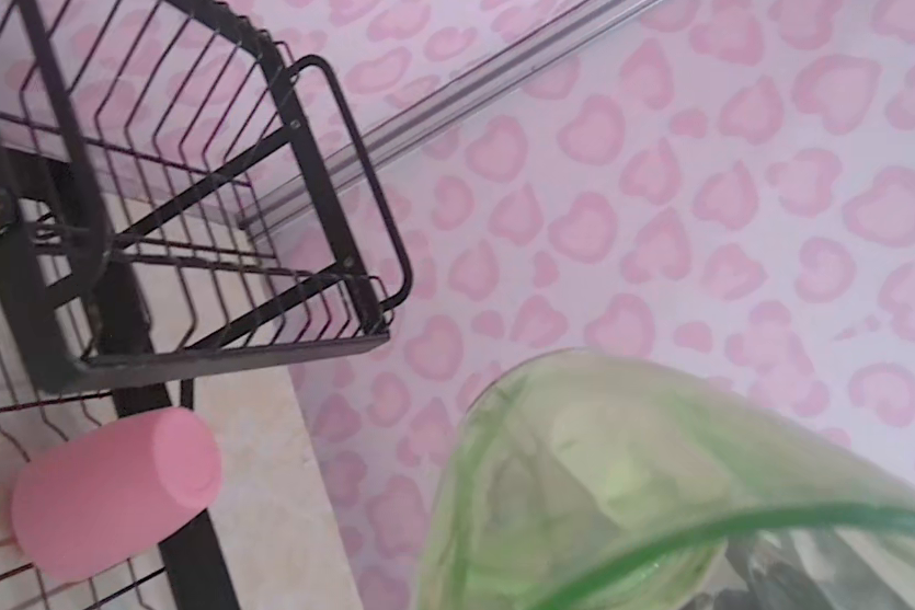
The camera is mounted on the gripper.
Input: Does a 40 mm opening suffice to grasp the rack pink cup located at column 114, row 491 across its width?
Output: no
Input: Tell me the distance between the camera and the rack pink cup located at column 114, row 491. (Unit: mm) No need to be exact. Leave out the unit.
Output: 413
